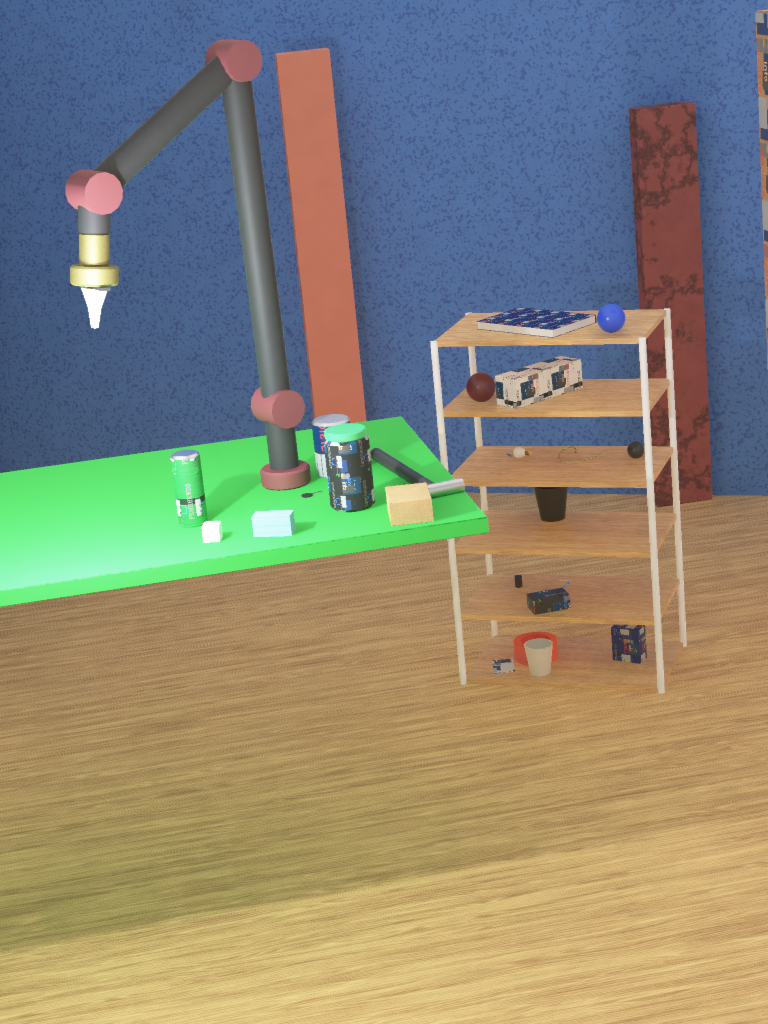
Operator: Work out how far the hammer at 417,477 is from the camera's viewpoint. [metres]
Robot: 3.61 m
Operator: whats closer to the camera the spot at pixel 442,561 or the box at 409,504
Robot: the box at 409,504
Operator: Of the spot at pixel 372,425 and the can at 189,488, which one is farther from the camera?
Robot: the spot at pixel 372,425
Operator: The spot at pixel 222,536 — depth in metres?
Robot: 3.46 m
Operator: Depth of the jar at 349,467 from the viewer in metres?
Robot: 3.50 m
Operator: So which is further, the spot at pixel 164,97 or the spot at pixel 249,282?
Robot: the spot at pixel 164,97
